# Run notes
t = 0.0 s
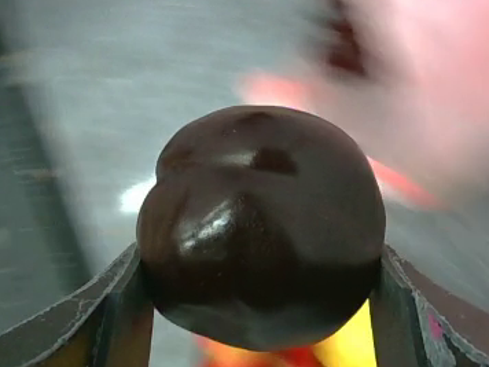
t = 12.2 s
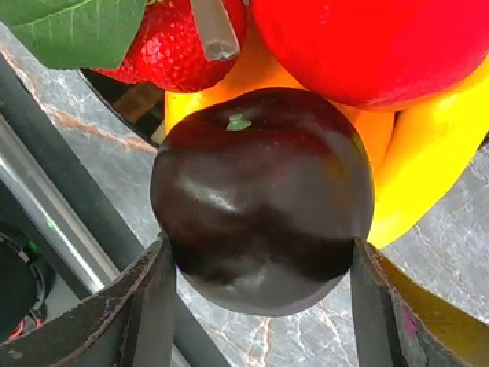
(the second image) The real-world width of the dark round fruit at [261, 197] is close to 6 cm.
